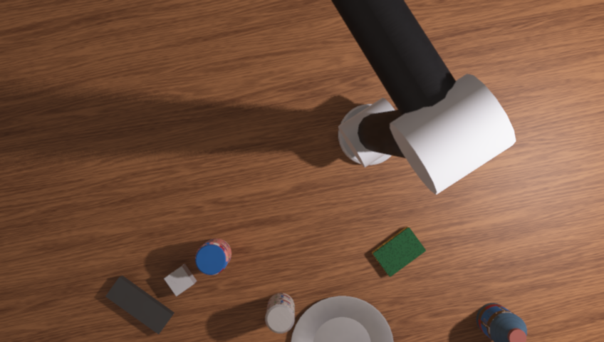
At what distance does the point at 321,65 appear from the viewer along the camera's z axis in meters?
1.501

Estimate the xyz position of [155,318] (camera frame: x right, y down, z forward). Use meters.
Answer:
(-0.284, 0.285, 1.472)

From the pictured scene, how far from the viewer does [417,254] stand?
4.849 feet

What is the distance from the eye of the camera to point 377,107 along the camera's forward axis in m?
1.367

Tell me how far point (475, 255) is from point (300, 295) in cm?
35.6

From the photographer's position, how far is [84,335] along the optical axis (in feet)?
4.907

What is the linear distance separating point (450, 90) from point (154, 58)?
85.0cm

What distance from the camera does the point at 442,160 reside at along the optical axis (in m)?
0.766

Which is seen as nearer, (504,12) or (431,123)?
(431,123)

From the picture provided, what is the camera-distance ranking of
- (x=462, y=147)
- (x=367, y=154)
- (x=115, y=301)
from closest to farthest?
(x=462, y=147)
(x=367, y=154)
(x=115, y=301)

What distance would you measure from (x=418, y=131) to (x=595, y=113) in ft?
2.872

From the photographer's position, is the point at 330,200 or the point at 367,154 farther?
the point at 330,200

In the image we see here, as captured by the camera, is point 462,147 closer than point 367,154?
Yes

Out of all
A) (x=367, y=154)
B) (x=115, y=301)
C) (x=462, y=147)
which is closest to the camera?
(x=462, y=147)

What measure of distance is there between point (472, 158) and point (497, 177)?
761 mm

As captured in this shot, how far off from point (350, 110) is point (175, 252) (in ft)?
1.457

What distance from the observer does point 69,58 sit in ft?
4.904

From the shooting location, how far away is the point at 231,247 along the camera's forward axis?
1499 millimetres

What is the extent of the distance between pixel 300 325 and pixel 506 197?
47.8 centimetres

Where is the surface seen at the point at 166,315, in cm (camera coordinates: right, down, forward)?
(-26.3, 28.1, 147.3)

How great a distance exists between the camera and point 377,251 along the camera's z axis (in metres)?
1.477

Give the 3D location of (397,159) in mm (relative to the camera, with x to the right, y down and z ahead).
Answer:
(190, -23, 1503)

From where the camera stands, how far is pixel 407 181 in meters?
1.503
